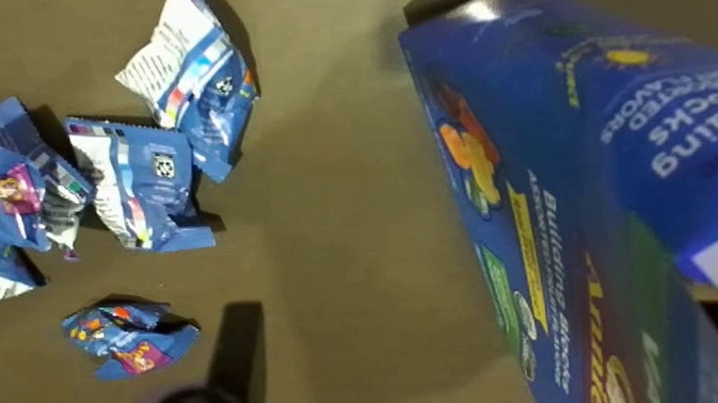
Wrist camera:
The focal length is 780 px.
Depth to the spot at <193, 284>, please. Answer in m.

0.447 meters

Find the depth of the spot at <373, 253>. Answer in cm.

42.4 centimeters

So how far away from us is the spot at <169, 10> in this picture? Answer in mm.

356 millimeters

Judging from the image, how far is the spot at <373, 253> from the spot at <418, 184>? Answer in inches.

1.9 inches

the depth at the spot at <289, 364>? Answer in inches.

18.5 inches

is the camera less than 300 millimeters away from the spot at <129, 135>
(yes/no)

no

